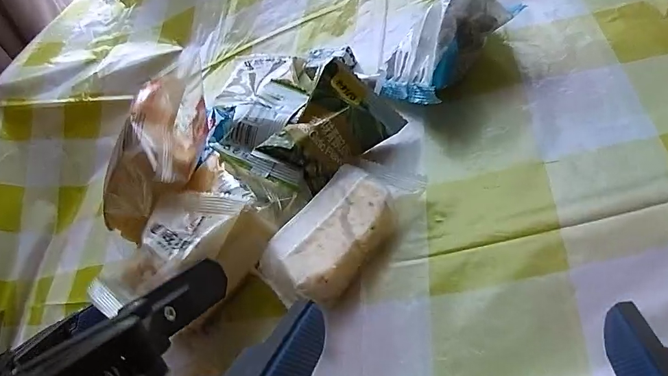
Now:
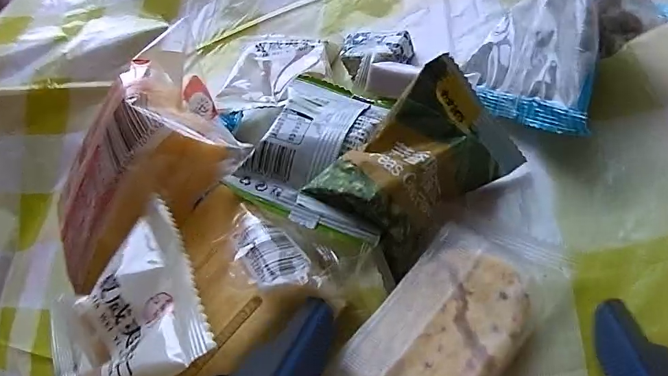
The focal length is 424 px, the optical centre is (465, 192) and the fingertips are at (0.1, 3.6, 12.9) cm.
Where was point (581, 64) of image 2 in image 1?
[439, 55]
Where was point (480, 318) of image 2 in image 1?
[355, 217]
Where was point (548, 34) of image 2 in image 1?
[426, 37]
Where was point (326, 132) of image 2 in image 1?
[279, 116]
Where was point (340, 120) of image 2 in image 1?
[289, 108]
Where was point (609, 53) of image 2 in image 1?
[477, 46]
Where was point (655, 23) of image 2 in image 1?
[504, 21]
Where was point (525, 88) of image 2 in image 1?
[411, 77]
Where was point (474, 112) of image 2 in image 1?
[363, 92]
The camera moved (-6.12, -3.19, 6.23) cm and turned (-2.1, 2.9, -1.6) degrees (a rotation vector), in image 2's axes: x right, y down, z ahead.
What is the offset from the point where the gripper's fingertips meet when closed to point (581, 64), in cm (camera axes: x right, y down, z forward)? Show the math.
Same point in image 1: (439, 55)
Lens distortion: small
Corrected for the turn = (439, 55) rotated by (2.1, -2.9, 1.6) degrees = (421, 36)
Disparity in x = 421 - 581 = -160 px
Pixels from centre = 421 - 465 = -44 px
Depth = (focal length * move right - pixels from centre * move ahead) / disparity = (424 * (-6.12) - (-44) * 6.23) / (-160) = (-2594.88 - (-274.12)) / (-160) = -2320.76 / (-160) = 14.5 cm
Right of the camera: about 4.2 cm
Down from the camera: about -4.6 cm
Offset = (right, down, depth) - fingertips = (4.2, -4.6, 14.5) - (0.1, 3.6, 12.9) = (4.1, -8.2, 1.6) cm
Is that point where the fingertips would close? no
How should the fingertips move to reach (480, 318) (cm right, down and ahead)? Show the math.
Same point in image 1: (355, 217)
Lens distortion: small
Corrected for the turn = (355, 217) rotated by (2.1, -2.9, 1.6) degrees = (331, 198)
Disparity in x = 331 - 480 = -149 px
Pixels from centre = 331 - 465 = -134 px
Depth = (focal length * move right - pixels from centre * move ahead) / disparity = (424 * (-6.12) - (-134) * 6.23) / (-149) = (-2594.88 - (-834.82)) / (-149) = -1760.06 / (-149) = 11.8 cm
Right of the camera = (x - centre x) * depth / focal length = (480 - 465) * 11.8 / 424 = 0.4 cm
Down from the camera = (y - centre y) * depth / focal length = (318 - 192) * 11.8 / 424 = 3.5 cm
Offset = (right, down, depth) - fingertips = (0.4, 3.5, 11.8) - (0.1, 3.6, 12.9) = (0.3, -0.1, -1.1) cm
Is that point where the fingertips would close? yes
